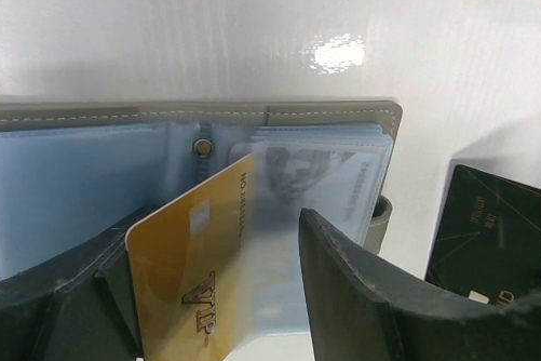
> For the gold card @ (185, 246) to have a smaller x coordinate than the dark credit card @ (509, 238), which way must the x-axis increase across the image: left or right?
right
> Which direction would be a mistaken instruction for sliding from the dark credit card @ (509, 238) over to the gold card @ (185, 246) in this image, right or left?
right
